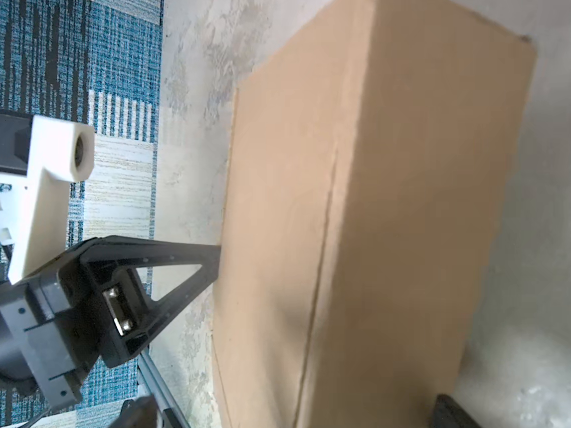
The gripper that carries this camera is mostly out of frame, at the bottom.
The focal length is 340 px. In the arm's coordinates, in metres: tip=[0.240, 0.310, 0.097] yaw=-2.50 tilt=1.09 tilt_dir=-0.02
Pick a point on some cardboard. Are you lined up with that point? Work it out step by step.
Cardboard: at (378, 113)
Going straight down, the gripper lands at: (288, 417)
Offset right in the image ≈ 0.037 m
Offset up in the image ≈ 0.070 m
Image right, in the arm's axes = (cos(yaw), sin(yaw)) = (cos(-2.50), sin(-2.50)) = (-0.801, -0.598)
Image up, in the arm's axes = (-sin(yaw), cos(yaw)) = (0.598, -0.801)
Move = offset right · image right + offset up · image up = 0.037 · (-0.801, -0.598) + 0.070 · (0.598, -0.801) = (0.012, -0.078) m
New position = tip + move = (0.240, 0.310) + (0.012, -0.078) = (0.252, 0.232) m
Length of the move = √(0.012² + (-0.078)²) = 0.079 m
Lined up (within 0.02 m)? 0.079 ≥ 0.02, so no
